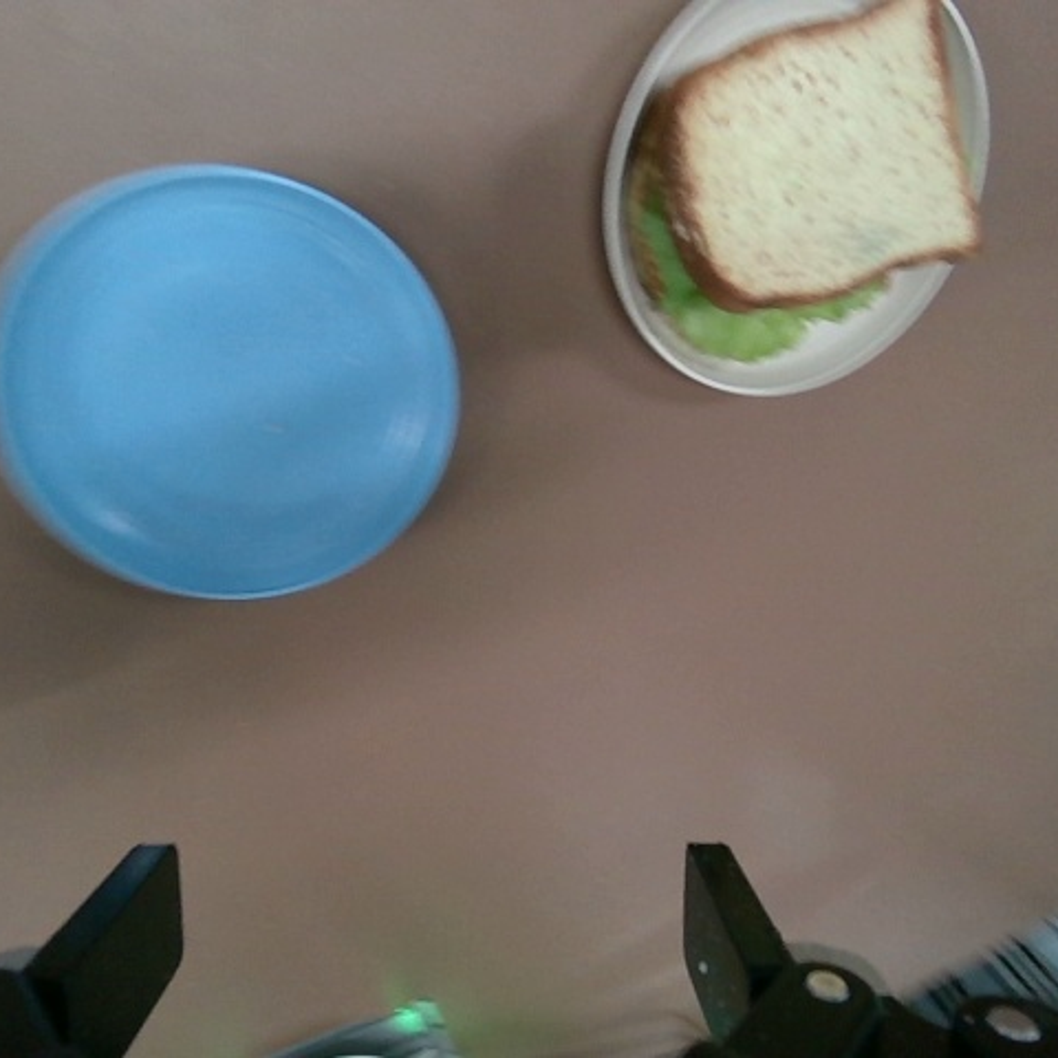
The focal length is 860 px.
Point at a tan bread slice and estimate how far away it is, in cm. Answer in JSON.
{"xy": [814, 159], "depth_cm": 35.0}
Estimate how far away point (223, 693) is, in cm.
47.7
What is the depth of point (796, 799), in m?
0.65
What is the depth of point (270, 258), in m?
0.37
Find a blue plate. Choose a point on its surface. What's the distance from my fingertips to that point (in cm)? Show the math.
Where the fingertips would meet: at (436, 861), depth ≈ 16.4 cm
Blue plate: at (221, 373), depth ≈ 39.3 cm
Ahead = object depth − fingertip depth = 39.3 − 16.4 = 22.9 cm
Right of the fingertips ≈ -11.3 cm
Down from the fingertips ≈ -13.8 cm
Distance = √(ahead² + right² + down²) = √(22.9² + (-11.3)² + (-13.8)²) = 29.0 cm
